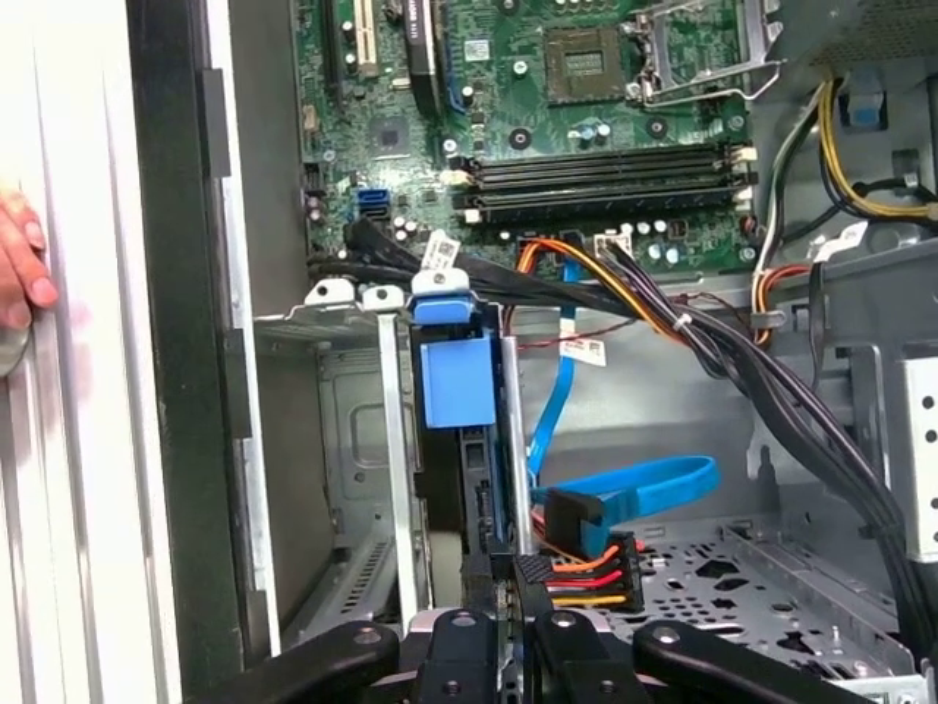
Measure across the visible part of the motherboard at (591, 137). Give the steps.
True size ≈ 24.6 cm
Edges: (302, 137), (748, 137)
Size in the image = 748 - 302 = 446 px
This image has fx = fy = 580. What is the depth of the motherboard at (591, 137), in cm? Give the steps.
Distance from the camera = focal length * true size / size in the image = 580 * 24.6 / 446 = 32.0 cm
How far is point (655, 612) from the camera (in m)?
0.245
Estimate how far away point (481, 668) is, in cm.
9.4
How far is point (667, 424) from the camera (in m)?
0.335
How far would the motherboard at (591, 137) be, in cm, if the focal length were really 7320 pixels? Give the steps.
Distance from the camera = focal length * true size / size in the image = 7320 * 24.6 / 446 = 403.7 cm
